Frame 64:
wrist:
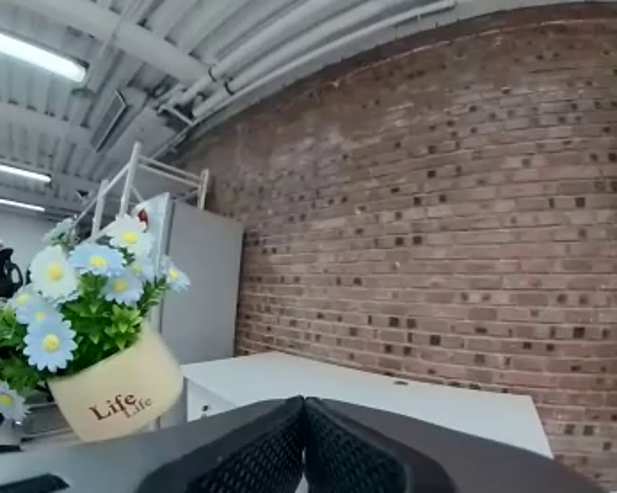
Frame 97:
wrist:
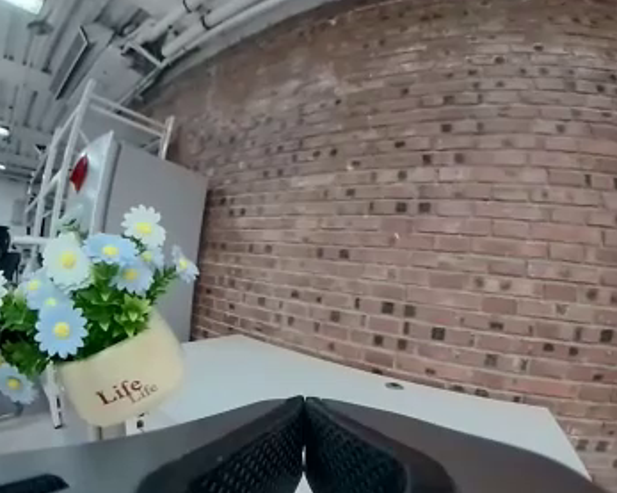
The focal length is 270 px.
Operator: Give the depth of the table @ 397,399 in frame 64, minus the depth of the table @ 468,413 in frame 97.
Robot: 20.0 centimetres.
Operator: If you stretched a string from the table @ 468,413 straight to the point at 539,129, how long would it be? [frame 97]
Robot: About 89.3 centimetres.
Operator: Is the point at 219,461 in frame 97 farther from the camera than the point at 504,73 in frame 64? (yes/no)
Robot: No.
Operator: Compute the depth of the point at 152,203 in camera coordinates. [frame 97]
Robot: About 106.5 centimetres.
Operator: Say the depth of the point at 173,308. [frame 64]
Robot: About 122.9 centimetres.
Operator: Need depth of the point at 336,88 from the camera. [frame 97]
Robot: About 109.3 centimetres.
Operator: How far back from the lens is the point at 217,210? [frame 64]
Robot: About 198.1 centimetres.
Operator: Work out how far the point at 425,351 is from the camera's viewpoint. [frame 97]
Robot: About 78.9 centimetres.
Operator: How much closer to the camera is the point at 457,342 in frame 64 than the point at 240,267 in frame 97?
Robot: 31.9 centimetres.
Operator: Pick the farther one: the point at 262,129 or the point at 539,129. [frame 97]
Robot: The point at 262,129.
